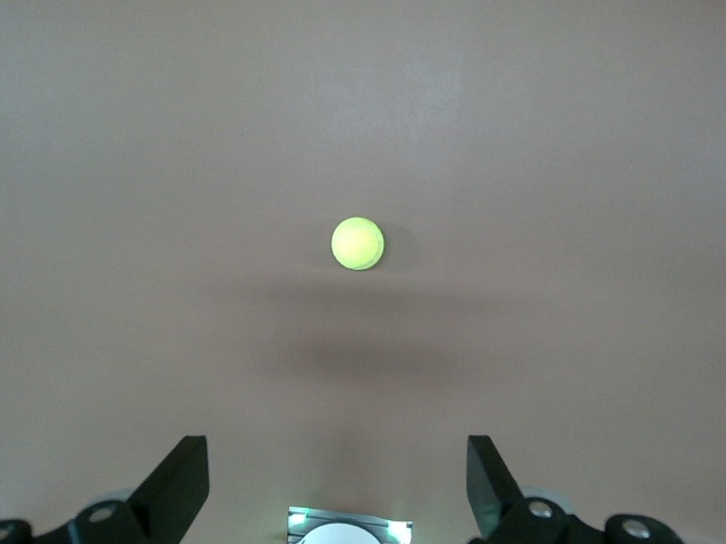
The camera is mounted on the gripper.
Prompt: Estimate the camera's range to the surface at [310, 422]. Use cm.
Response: Looks like 64.4cm.

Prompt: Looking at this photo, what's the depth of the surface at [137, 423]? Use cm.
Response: It's about 66.2cm away.

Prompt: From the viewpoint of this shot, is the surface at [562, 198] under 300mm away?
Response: No

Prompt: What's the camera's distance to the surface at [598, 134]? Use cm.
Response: It's roughly 53.7cm from the lens.

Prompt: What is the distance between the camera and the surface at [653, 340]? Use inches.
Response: I'd say 23.1in.

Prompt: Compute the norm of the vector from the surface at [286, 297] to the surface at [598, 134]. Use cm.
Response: I get 45.1cm.

